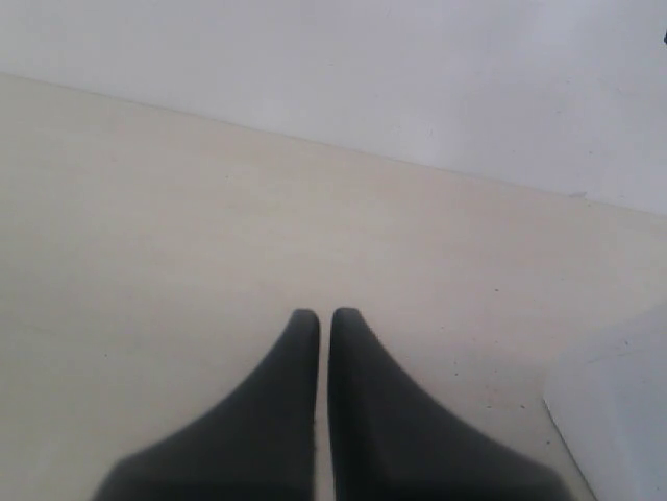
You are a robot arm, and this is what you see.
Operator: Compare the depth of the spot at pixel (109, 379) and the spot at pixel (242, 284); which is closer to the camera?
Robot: spot at pixel (109, 379)
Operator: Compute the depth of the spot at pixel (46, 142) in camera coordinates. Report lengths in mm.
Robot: 566
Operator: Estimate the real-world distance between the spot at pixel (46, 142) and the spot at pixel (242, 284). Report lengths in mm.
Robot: 308
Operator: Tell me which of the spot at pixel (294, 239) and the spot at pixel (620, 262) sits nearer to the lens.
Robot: spot at pixel (294, 239)
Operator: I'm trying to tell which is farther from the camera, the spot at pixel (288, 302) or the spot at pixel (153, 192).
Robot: spot at pixel (153, 192)
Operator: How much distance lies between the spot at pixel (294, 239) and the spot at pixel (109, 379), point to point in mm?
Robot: 218
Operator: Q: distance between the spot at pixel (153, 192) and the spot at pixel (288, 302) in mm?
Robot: 200
